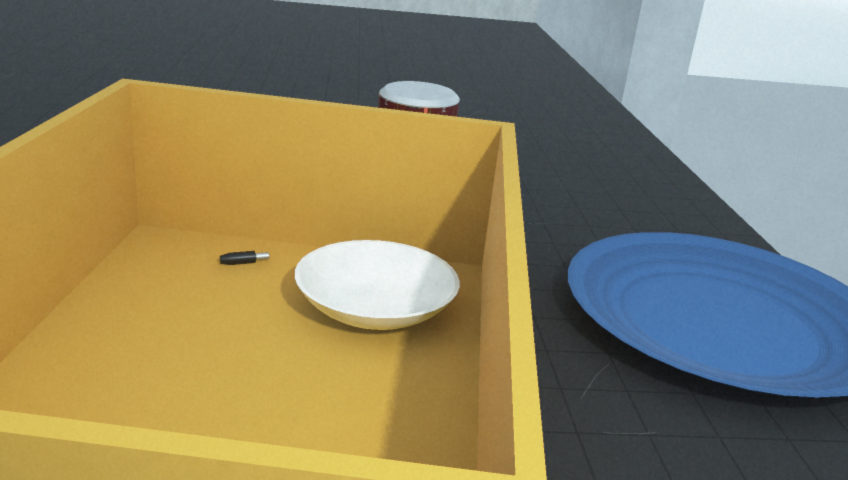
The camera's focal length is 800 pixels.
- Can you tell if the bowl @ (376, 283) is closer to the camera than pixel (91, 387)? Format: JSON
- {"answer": false}
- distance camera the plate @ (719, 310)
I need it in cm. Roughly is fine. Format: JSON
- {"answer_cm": 61}
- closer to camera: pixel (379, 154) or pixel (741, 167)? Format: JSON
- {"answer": "pixel (379, 154)"}
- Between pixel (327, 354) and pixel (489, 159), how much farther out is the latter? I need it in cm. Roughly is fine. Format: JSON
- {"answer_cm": 10}
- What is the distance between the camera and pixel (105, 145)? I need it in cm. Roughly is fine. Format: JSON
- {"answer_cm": 57}
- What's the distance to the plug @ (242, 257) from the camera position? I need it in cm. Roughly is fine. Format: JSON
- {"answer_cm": 60}
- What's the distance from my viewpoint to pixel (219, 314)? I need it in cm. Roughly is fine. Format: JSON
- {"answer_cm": 54}
